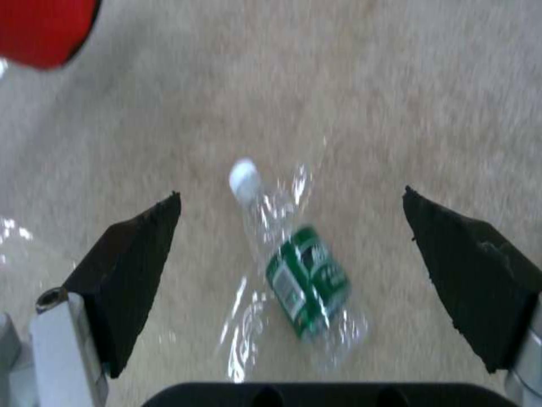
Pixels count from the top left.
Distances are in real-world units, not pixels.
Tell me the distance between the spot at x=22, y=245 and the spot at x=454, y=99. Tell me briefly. Straight line: 566 mm.
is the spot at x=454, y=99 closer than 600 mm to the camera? yes
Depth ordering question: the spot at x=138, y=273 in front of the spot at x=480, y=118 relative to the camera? yes
